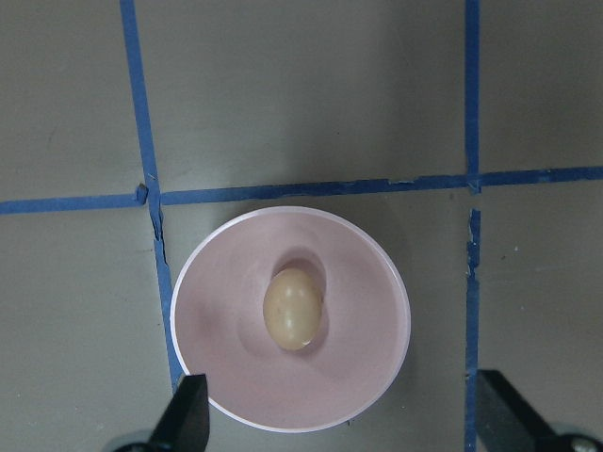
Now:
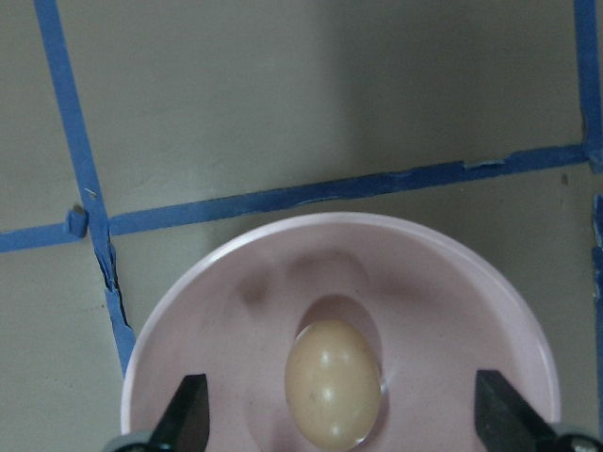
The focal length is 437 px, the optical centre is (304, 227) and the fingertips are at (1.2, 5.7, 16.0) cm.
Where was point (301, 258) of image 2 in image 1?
[279, 231]
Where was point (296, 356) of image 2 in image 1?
[271, 289]
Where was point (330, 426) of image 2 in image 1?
[288, 333]
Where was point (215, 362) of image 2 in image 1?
[221, 290]
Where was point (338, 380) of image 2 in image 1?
[295, 306]
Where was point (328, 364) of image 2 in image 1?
[290, 296]
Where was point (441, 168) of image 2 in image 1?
[374, 182]
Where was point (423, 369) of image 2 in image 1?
[350, 307]
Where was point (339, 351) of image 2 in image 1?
[298, 289]
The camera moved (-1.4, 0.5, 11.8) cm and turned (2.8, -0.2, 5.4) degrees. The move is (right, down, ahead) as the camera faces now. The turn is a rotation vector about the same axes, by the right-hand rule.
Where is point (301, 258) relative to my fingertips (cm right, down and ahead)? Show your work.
Same point in image 1: (279, 231)
Lens distortion: small
Without the rotation = (279, 231) rotated by (-2.8, 0.2, -5.4) degrees = (282, 255)
Shift in x = 282 − 301 = -19 px
Pixels from centre = 282 − 304 = -22 px
Depth = (focal length × move right − pixels from centre × move ahead) ÷ shift = (437 × (-1.4) − (-22) × 11.8) ÷ (-19) = (-611.8 − (-259.6)) ÷ (-19) = -352.2 ÷ (-19) = 18.5 cm
Right of the camera = (x − centre x) × depth ÷ focal length = (301 − 304) × 18.5 ÷ 437 = -0.1 cm
Down from the camera = (y − centre y) × depth ÷ focal length = (258 − 227) × 18.5 ÷ 437 = 1.3 cm
Offset = (right, down, depth) − fingertips = (-0.1, 1.3, 18.5) − (1.2, 5.7, 16.0) = (-1.3, -4.4, 2.5) cm
Between the fingers? no
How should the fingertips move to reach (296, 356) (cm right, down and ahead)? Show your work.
Same point in image 1: (271, 289)
Lens distortion: small
Without the rotation = (271, 289) rotated by (-2.8, 0.2, -5.4) degrees = (279, 314)
Shift in y = 314 − 356 = -42 px
Pixels from centre = 314 − 227 = 87 px
Depth = (focal length × move down − pixels from centre × move ahead) ÷ shift = (437 × 0.5 − 87 × 11.8) ÷ (-42) = (218.5 − 1026.6) ÷ (-42) = -808.1 ÷ (-42) = 19.2 cm
Right of the camera = (x − centre x) × depth ÷ focal length = (296 − 304) × 19.2 ÷ 437 = -0.4 cm
Down from the camera = (y − centre y) × depth ÷ focal length = (356 − 227) × 19.2 ÷ 437 = 5.7 cm
Offset = (right, down, depth) − fingertips = (-0.4, 5.7, 19.2) − (1.2, 5.7, 16.0) = (-1.6, 0.0, 3.2) cm
Between the fingers? no
